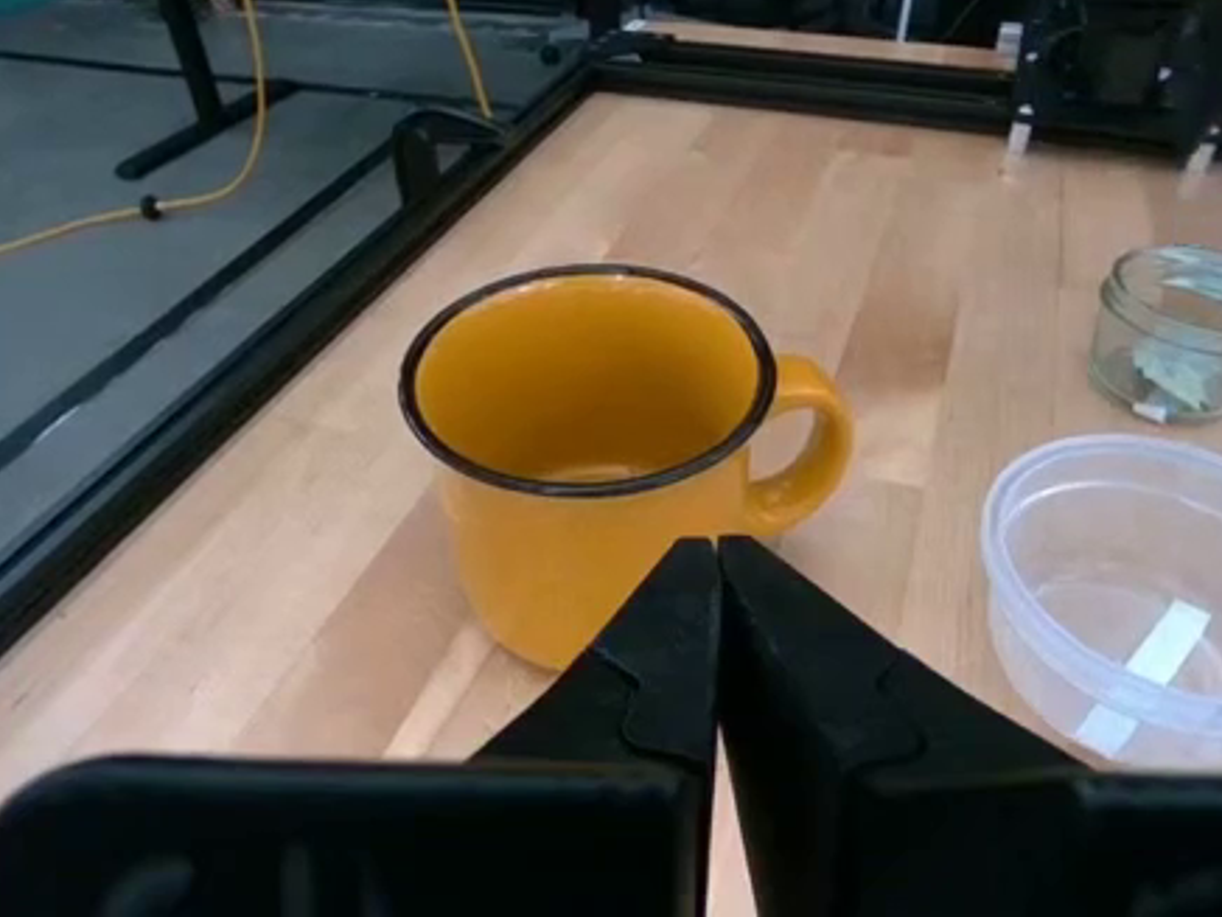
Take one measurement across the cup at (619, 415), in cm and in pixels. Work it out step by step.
Real span ≈ 10.9 cm
Edges: (449, 521), (757, 331)
Span in pixels = sqrt((757 - 449)^2 + (521 - 331)^2) = 362 px
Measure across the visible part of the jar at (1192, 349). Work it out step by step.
Real span ≈ 7.8 cm
Edges: (1181, 423), (1209, 251)
Span in pixels = sqrt((1209 - 1181)^2 + (423 - 251)^2) = 174 px
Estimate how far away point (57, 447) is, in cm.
168.1
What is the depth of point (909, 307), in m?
0.460
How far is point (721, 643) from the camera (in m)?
0.084
